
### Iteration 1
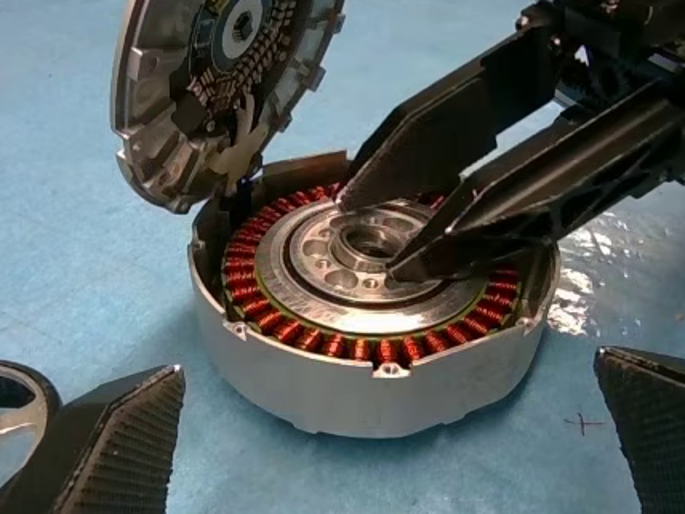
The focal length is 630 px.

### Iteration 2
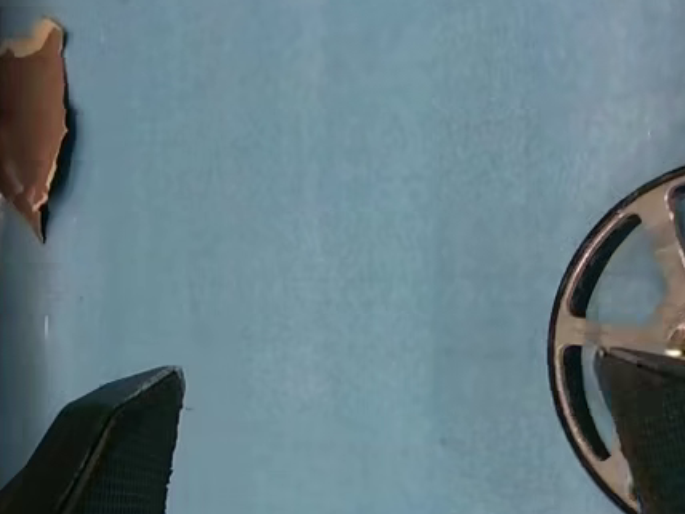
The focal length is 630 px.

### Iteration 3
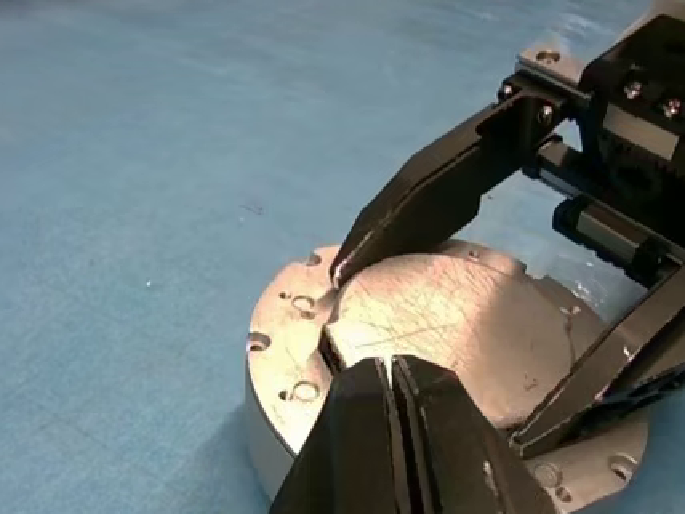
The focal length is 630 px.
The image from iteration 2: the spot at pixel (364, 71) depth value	231 millimetres.
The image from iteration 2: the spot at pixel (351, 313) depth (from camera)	233 millimetres.
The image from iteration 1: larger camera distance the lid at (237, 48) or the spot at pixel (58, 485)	The lid at (237, 48).
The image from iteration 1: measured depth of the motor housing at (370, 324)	145 millimetres.
